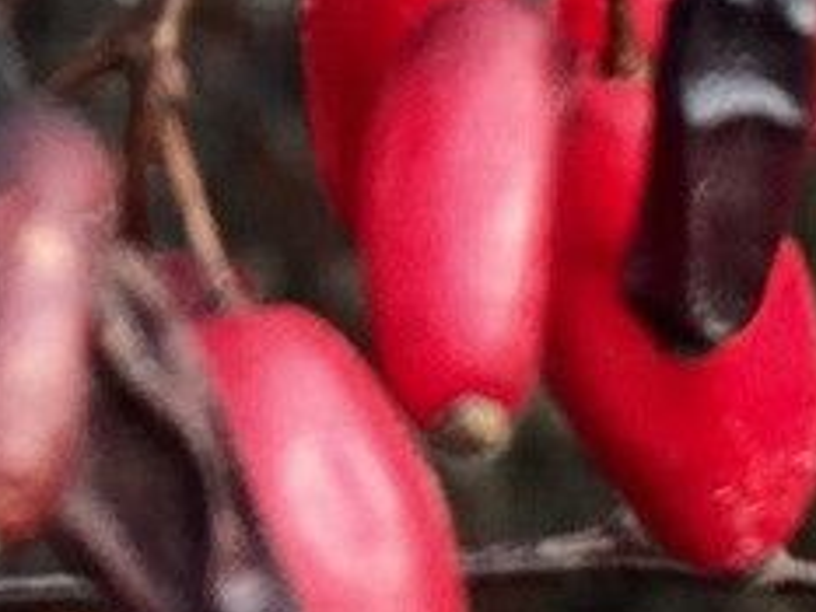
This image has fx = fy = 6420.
From the image, the width of the glossy red fruit seen at x=702, y=400 is estimated at 6 mm.
Lengthwise, the glossy red fruit seen at x=702, y=400 comes in at around 11 mm.
Relative to the camera, the glossy red fruit seen at x=702, y=400 sits at a depth of 133 mm.
